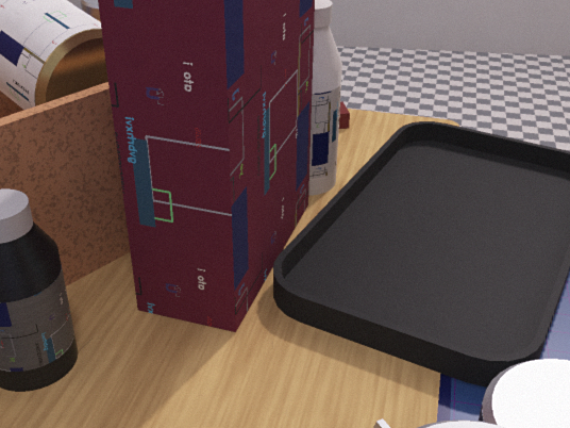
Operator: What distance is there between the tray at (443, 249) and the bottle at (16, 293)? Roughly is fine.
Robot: 28 cm
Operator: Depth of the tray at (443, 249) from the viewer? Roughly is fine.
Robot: 50 cm
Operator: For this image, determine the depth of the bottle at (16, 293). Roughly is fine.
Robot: 36 cm
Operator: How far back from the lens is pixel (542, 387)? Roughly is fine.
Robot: 35 cm
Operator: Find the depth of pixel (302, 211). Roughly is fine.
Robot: 54 cm
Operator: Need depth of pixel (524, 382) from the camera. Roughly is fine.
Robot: 35 cm
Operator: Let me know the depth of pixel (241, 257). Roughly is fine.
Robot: 42 cm
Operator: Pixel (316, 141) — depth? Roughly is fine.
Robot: 54 cm
